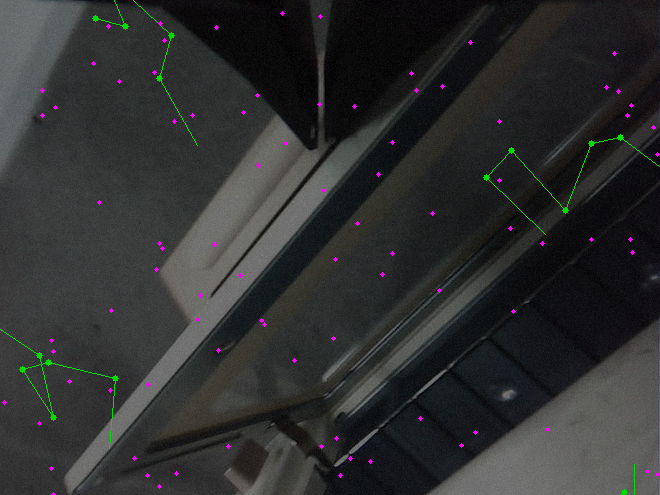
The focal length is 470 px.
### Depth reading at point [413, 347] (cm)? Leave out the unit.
28.5

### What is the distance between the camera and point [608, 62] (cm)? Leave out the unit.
25.0

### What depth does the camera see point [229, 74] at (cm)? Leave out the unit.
30.0

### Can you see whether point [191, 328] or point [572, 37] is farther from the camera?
point [572, 37]

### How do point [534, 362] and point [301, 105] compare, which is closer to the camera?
point [301, 105]

